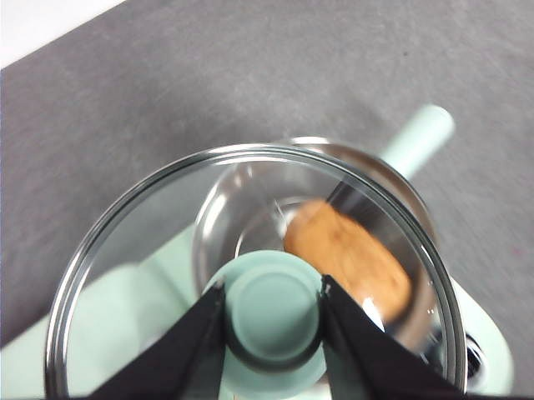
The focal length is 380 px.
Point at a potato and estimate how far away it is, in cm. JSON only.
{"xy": [349, 260], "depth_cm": 17.6}
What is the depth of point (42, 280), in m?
0.360
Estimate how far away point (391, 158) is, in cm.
29.0
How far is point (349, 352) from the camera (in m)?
0.085
